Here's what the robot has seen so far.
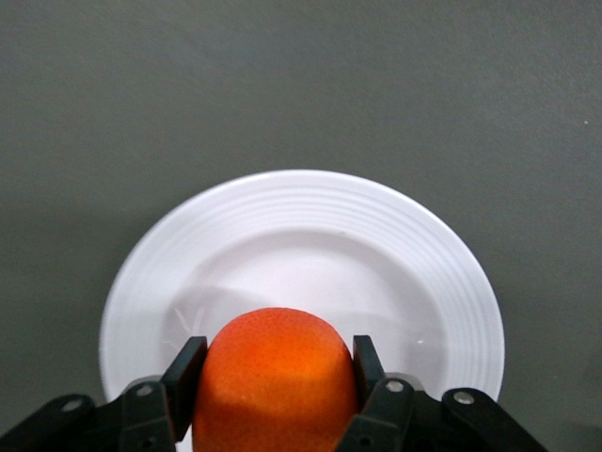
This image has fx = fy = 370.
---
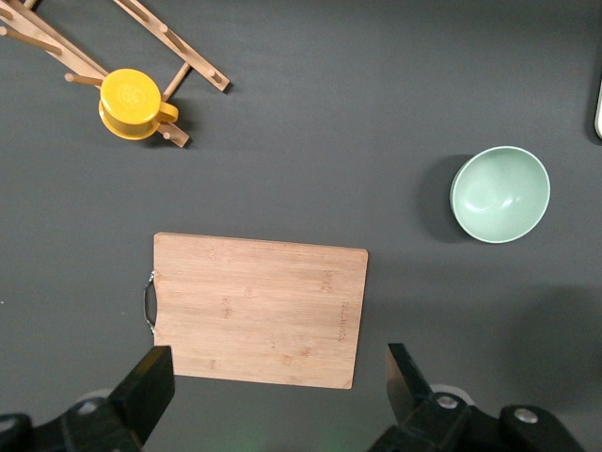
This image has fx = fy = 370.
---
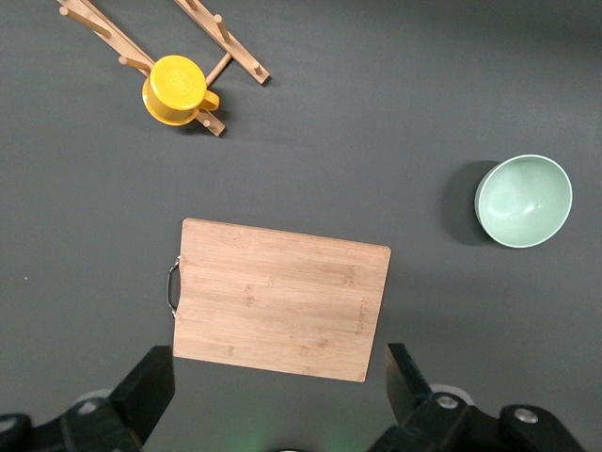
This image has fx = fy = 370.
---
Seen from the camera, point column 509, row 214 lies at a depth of 57.1 centimetres.
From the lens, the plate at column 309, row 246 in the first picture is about 20.4 centimetres away.
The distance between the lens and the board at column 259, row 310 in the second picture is 58.1 centimetres.
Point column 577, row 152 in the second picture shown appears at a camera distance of 54.1 centimetres.
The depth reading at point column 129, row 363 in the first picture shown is 20.1 centimetres.
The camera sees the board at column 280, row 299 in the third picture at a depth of 59.4 centimetres.
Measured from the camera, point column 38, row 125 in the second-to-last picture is 54.1 centimetres away.
